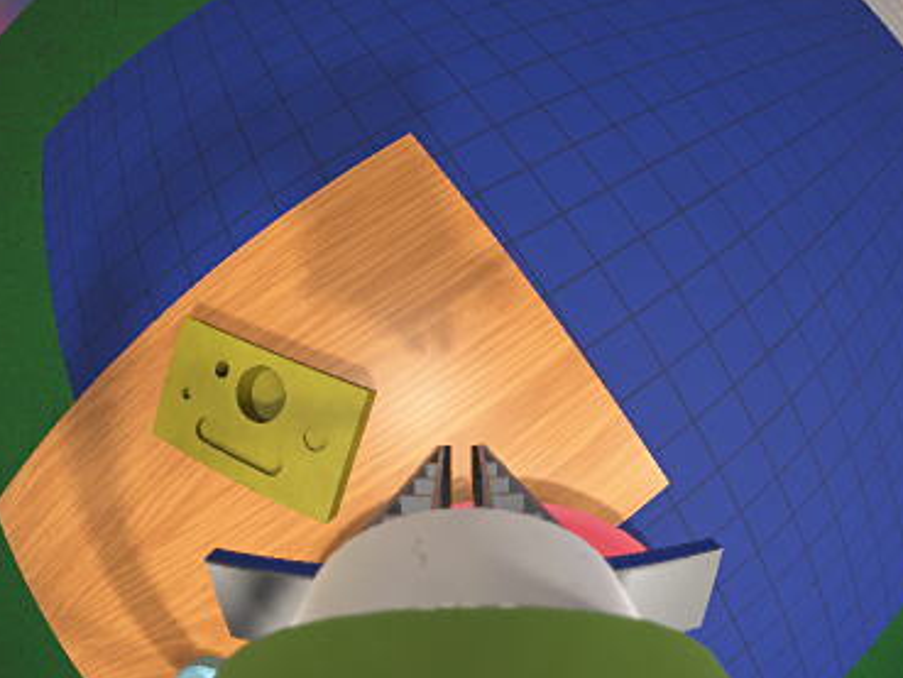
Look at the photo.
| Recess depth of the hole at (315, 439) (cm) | 0.4 |
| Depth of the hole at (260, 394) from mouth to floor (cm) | 2.1 |
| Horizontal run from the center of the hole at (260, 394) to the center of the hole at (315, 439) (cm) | 4.4 |
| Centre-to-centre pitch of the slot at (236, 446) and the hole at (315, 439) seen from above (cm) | 5.4 |
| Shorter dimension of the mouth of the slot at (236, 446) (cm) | 1.6 |
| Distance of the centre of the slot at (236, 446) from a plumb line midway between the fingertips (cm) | 13.7 |
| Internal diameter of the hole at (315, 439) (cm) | 1.5 |
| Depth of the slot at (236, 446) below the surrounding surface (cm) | 0.6 |
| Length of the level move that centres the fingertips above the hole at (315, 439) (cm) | 8.3 |
